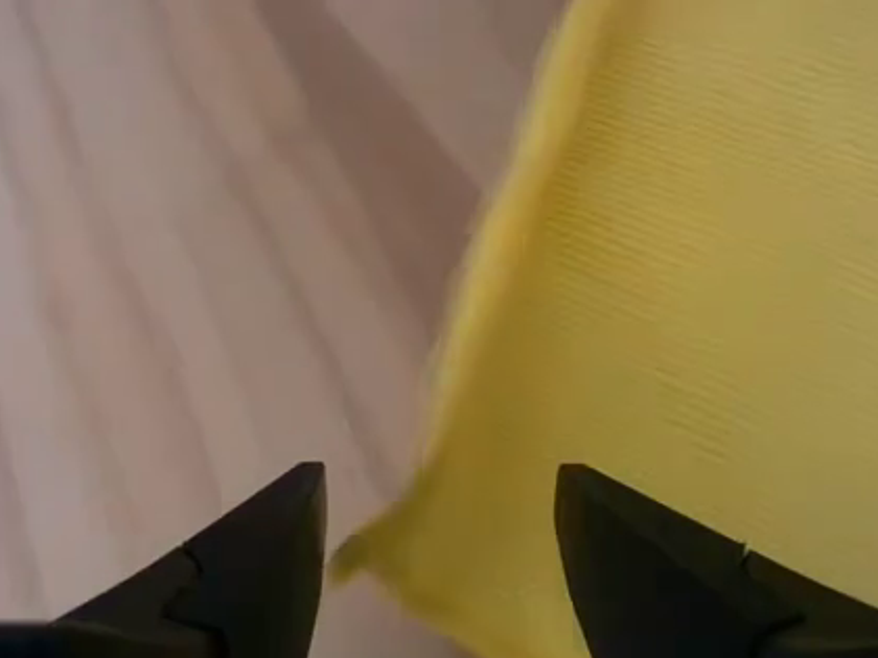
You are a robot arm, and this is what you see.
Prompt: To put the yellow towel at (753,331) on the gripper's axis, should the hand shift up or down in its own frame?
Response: up

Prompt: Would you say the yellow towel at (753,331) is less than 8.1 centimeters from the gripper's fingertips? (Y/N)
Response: Y

